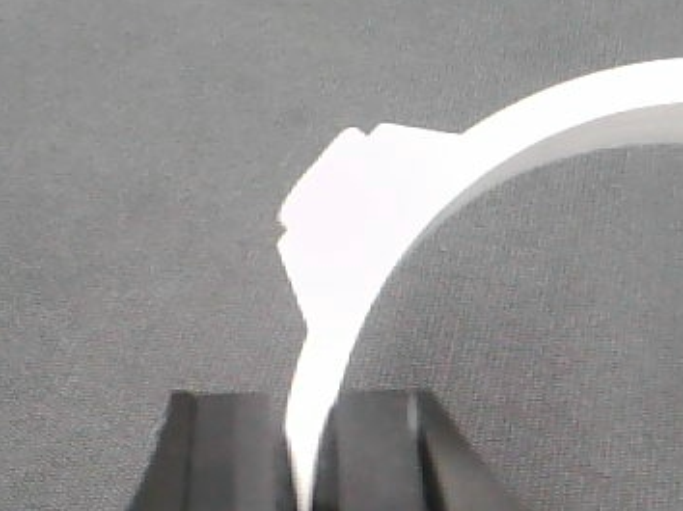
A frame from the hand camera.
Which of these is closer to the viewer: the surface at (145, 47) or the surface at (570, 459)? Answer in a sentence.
Checking the surface at (145, 47) against the surface at (570, 459), the one with less depth is the surface at (570, 459).
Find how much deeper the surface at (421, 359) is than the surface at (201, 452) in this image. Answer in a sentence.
Measured from the camera, the surface at (421, 359) sits behind the surface at (201, 452) by 252 millimeters.
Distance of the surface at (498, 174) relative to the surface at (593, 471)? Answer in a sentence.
The surface at (593, 471) and the surface at (498, 174) are 229 millimeters apart.
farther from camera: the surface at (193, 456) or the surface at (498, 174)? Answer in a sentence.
Between the surface at (498, 174) and the surface at (193, 456), the one that lies farther from the camera is the surface at (498, 174).
